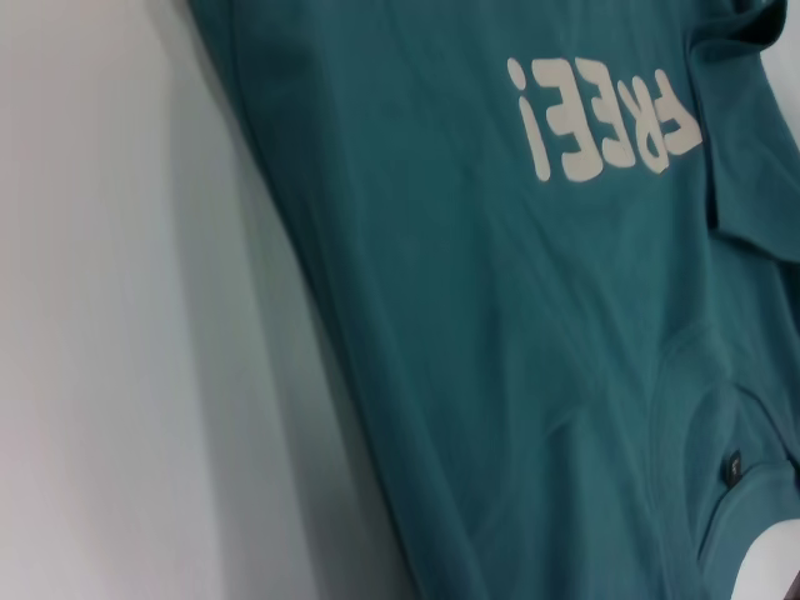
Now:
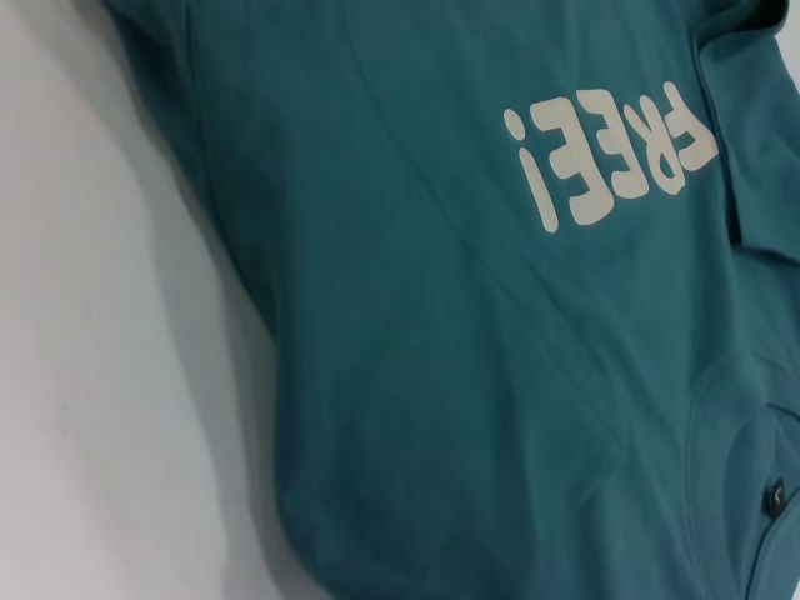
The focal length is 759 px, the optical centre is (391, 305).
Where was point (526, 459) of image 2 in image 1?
[506, 376]
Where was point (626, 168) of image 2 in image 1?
[616, 138]
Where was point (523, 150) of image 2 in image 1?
[522, 99]
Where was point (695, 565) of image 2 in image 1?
[654, 512]
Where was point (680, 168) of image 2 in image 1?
[665, 150]
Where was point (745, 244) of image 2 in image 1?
[721, 229]
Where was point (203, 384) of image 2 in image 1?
[208, 244]
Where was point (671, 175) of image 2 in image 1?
[656, 155]
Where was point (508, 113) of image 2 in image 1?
[511, 62]
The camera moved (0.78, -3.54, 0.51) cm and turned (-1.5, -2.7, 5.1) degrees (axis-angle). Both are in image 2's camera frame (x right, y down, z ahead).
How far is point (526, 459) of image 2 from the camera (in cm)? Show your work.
Match in image 1: (506, 376)
Lens distortion: small
With the camera's turn undone = (506, 376) rotated by (1.5, 2.7, -5.1) degrees = (548, 344)
Disparity in y = 344 − 459 = -115 px
Pixels from centre = 344 − 305 = 39 px
Depth = (focal length × move down − pixels from centre × move ahead) ÷ disparity = (759 × (-3.54) − 39 × 0.51) ÷ (-115) = (-2686.86 − 19.89) ÷ (-115) = -2706.75 ÷ (-115) = 23.5 cm
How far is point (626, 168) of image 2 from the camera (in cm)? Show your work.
Match in image 1: (616, 138)
Lens distortion: small
With the camera's turn undone = (616, 138) rotated by (1.5, 2.7, -5.1) degrees = (640, 93)
Disparity in y = 93 − 168 = -75 px
Pixels from centre = 93 − 305 = -212 px
Depth = (focal length × move down − pixels from centre × move ahead) ÷ disparity = (759 × (-3.54) − (-212) × 0.51) ÷ (-75) = (-2686.86 − (-108.12)) ÷ (-75) = -2578.74 ÷ (-75) = 34.4 cm
